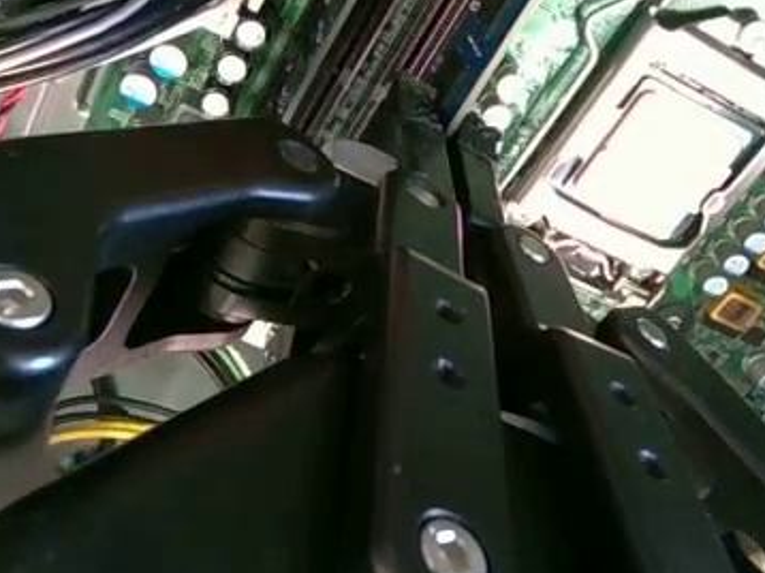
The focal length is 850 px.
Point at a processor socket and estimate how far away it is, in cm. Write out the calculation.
Pixel: (678, 120)
Endpoints: (588, 245), (733, 49)
Apparent size = √((733 − 588)² + (245 − 49)²) = 244 px
Real size ≈ 5.5 cm
Depth = focal length × real size ÷ apparent size = 850 × 5.5 ÷ 244 = 19.2 cm
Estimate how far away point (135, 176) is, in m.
0.095
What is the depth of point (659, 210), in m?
0.198
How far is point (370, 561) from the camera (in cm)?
6.1
